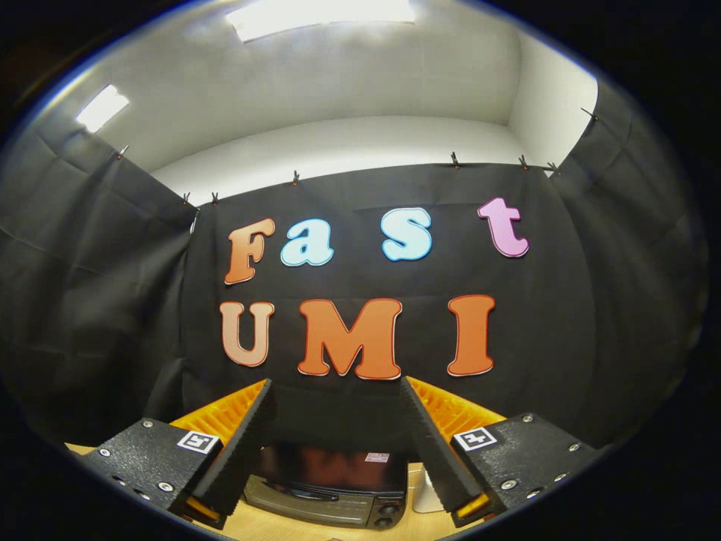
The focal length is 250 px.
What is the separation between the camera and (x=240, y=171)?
2.093 meters

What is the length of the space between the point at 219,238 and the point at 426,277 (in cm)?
98.4

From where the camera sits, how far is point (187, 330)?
90.3cm

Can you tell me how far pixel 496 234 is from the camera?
0.801 metres

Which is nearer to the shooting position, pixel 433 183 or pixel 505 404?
pixel 505 404

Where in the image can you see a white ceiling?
(336, 83)

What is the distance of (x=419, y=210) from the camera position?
899 millimetres

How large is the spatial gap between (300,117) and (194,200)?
65.66 inches

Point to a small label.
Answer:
(378, 457)

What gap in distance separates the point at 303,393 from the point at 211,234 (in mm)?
984

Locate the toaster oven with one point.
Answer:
(328, 485)

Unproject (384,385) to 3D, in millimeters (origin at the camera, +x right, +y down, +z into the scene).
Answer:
(80, 400, 677)

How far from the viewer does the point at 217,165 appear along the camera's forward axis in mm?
2210

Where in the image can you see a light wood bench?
(268, 527)

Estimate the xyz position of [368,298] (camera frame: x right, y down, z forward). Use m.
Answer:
(0.026, 0.105, 0.796)

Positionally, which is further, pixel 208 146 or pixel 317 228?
pixel 208 146

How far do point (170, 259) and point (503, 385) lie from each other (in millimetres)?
1542

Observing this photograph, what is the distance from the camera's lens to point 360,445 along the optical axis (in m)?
0.597

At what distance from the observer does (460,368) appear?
0.650m

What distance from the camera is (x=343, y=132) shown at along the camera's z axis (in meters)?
2.130
